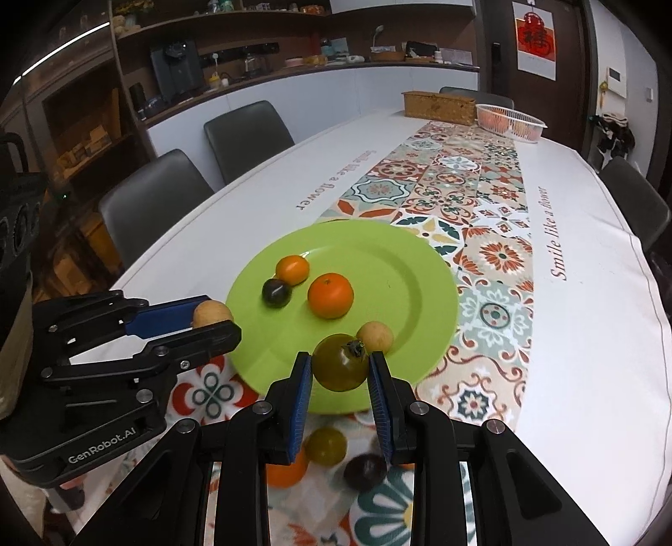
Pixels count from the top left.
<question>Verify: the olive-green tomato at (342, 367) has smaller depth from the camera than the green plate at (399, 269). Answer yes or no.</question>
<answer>yes</answer>
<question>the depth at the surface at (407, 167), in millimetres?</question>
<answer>441</answer>
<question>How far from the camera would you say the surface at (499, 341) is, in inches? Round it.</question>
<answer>8</answer>
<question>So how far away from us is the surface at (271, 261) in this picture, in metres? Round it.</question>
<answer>0.28</answer>
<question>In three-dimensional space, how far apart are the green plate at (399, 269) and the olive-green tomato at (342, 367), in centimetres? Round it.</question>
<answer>17</answer>
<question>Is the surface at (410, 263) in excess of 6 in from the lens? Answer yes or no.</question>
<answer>yes</answer>
